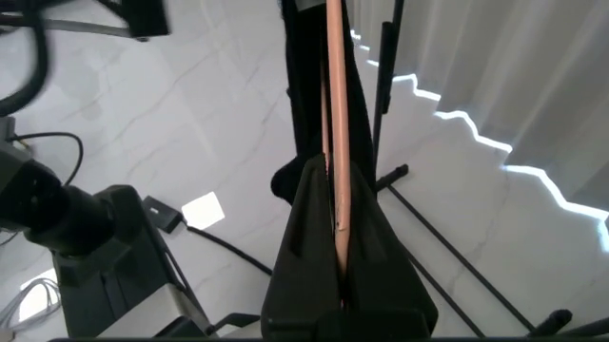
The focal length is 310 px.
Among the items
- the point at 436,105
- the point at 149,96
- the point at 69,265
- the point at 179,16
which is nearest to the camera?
the point at 69,265

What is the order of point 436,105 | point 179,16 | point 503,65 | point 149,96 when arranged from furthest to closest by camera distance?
point 179,16, point 149,96, point 436,105, point 503,65

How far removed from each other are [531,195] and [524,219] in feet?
0.397

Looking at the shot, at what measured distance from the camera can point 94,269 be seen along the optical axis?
1.423 ft

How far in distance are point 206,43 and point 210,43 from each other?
3.7 cm

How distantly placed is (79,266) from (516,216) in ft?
4.449

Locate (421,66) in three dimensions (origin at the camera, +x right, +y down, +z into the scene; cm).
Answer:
(60.5, -52.5, 155.6)

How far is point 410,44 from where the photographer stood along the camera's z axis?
1.544 m

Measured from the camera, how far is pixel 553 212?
115.2 cm

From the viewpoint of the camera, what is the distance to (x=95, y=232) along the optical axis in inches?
16.98

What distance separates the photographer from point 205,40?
212.4 centimetres

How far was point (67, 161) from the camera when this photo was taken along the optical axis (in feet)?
5.587

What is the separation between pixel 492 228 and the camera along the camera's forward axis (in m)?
1.153

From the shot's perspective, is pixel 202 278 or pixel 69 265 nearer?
pixel 69 265

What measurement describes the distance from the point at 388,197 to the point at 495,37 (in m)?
0.730

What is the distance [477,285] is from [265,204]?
0.845m

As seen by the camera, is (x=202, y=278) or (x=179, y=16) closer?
(x=202, y=278)

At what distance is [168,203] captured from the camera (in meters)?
1.406

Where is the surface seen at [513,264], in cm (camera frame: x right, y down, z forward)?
(74.6, 33.6, 107.1)

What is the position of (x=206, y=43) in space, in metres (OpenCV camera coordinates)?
(-0.650, -0.867, 2.104)

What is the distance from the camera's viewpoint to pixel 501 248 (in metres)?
1.106

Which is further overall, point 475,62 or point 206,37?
point 206,37

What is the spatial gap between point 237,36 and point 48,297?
176.6 cm
